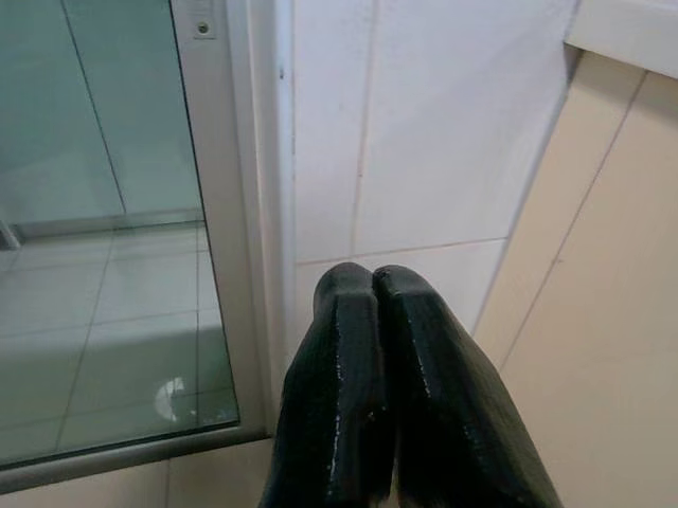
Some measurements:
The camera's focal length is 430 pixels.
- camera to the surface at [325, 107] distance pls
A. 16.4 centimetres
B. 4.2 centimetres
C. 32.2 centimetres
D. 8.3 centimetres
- C.
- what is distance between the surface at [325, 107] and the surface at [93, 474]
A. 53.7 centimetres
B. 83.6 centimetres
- B.
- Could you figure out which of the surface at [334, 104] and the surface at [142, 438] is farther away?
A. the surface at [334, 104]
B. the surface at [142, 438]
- B.
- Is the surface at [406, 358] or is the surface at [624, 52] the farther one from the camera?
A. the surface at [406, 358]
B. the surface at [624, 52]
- B.
